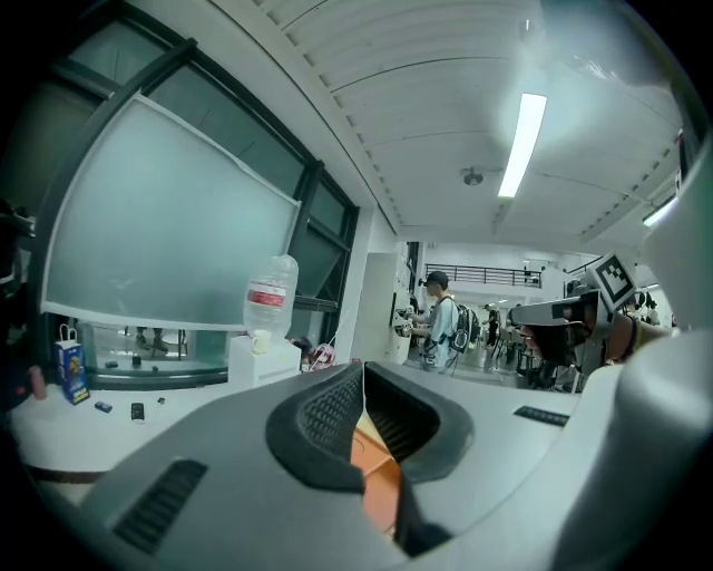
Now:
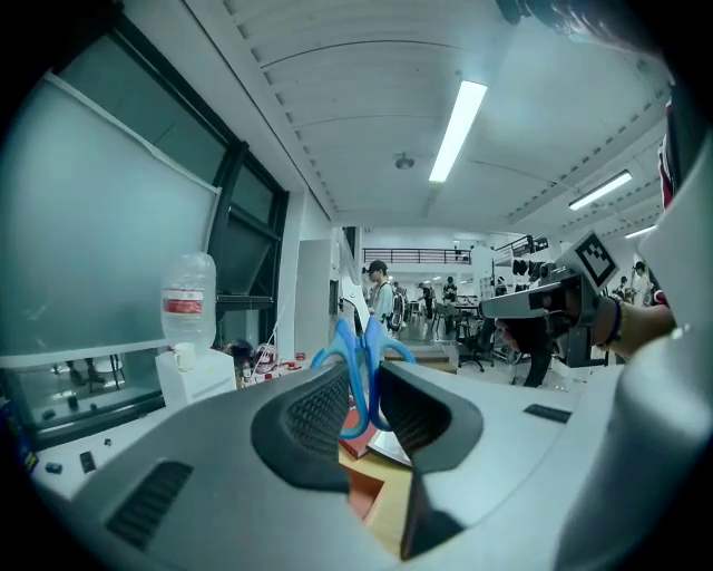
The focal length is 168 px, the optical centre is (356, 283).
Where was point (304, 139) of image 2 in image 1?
[374, 158]
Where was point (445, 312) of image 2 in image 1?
[508, 340]
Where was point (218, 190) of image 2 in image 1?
[298, 203]
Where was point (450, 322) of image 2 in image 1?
[513, 351]
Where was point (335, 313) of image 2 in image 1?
[392, 324]
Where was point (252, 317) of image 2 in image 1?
[316, 318]
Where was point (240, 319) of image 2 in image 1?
[305, 318]
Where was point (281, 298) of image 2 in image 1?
[345, 304]
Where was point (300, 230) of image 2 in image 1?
[368, 243]
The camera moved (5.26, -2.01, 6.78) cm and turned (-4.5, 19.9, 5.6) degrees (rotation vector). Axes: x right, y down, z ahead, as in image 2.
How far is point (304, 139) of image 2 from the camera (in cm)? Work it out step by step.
In image 1: (374, 158)
Lens distortion: too large to triangulate
Depth by eye ≈ 148.9 cm
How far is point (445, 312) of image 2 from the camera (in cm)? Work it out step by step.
In image 1: (508, 340)
Lens distortion: too large to triangulate
Depth by eye ≈ 380.3 cm
